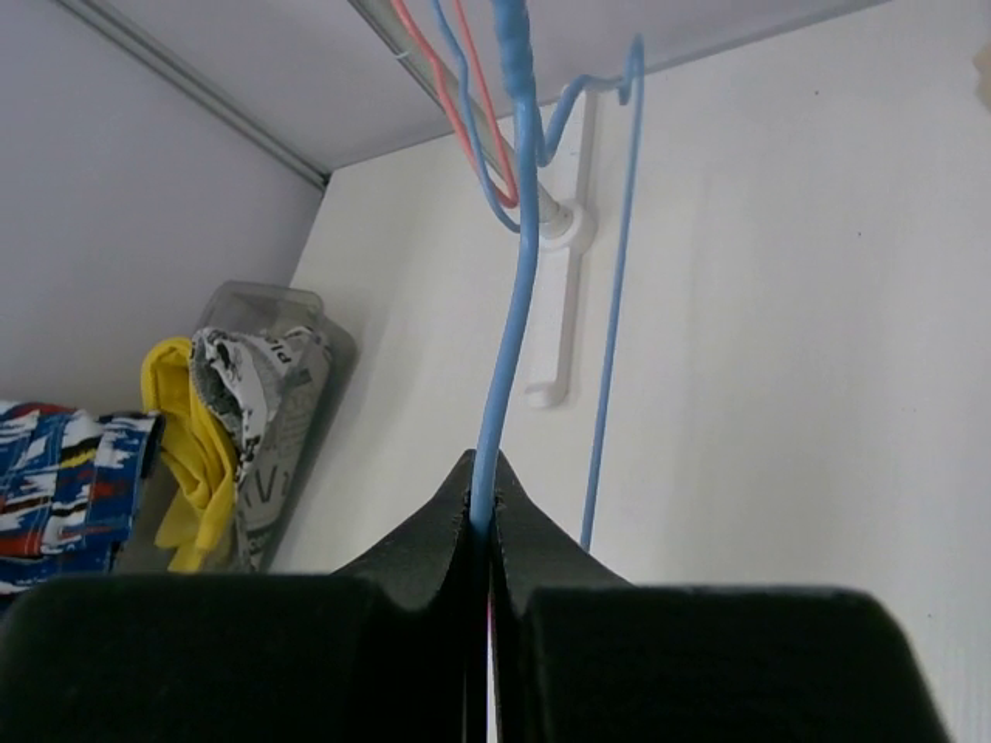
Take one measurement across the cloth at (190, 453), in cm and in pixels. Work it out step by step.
Real size ≈ 7.5 cm
Opposite edges: (163, 456), (232, 450)
Size in the image = √((232 - 163)² + (456 - 450)²) = 69 px
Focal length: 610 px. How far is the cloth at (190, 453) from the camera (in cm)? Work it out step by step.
Distance from the camera = focal length × real size / size in the image = 610 × 7.5 / 69 = 66.3 cm
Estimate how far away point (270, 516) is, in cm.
68.7
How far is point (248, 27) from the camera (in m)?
0.75
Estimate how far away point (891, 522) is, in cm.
36.0
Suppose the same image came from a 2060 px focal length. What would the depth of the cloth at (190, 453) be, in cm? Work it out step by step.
Distance from the camera = focal length × real size / size in the image = 2060 × 7.5 / 69 = 223.9 cm
